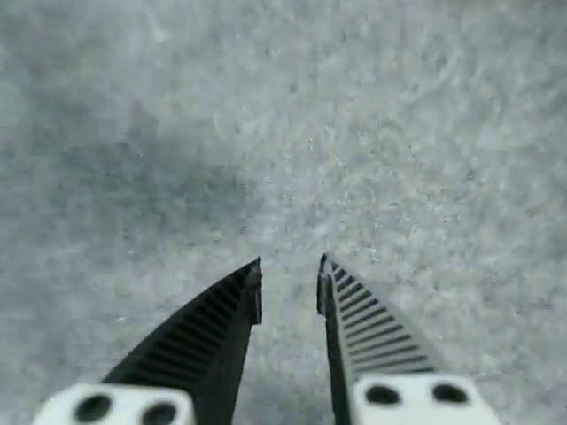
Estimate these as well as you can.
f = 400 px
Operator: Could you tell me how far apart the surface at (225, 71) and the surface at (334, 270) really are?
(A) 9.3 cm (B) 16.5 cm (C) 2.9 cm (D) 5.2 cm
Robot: A
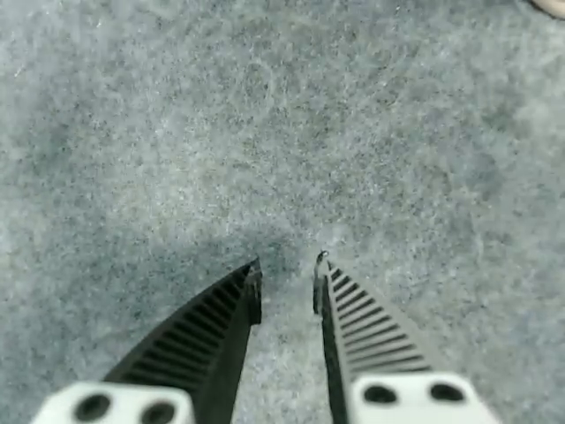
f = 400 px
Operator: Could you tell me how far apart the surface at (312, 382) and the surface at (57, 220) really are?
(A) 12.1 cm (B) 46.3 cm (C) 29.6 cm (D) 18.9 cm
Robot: A
